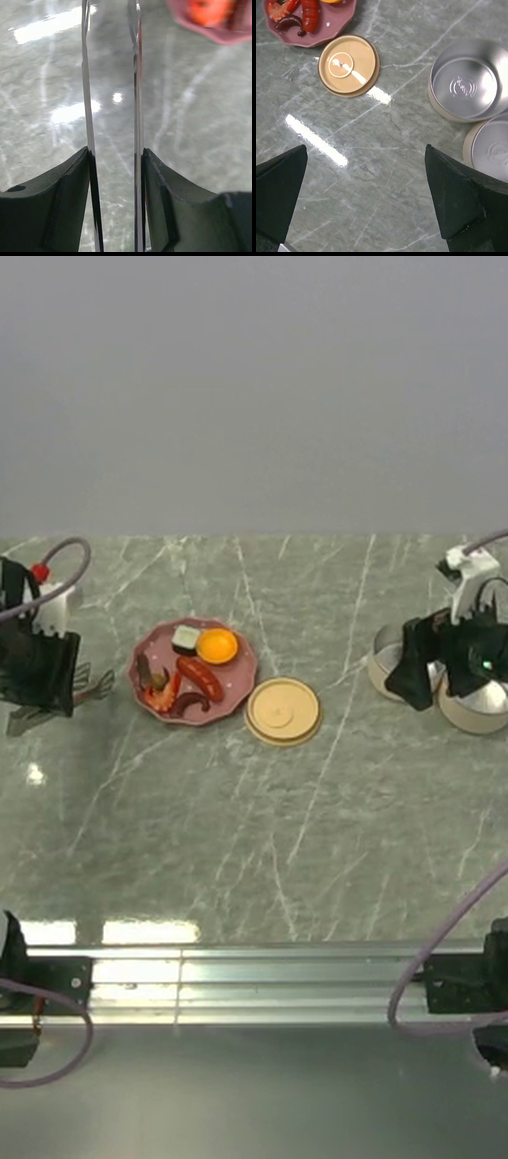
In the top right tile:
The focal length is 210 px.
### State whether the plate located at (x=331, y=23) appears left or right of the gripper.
Pretty sure it's left.

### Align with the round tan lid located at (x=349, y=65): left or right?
The round tan lid located at (x=349, y=65)? left.

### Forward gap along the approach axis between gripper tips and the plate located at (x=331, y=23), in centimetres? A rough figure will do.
The plate located at (x=331, y=23) is 31cm ahead.

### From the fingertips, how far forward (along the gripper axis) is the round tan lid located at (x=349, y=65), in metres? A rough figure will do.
0.24m in the pointing direction.

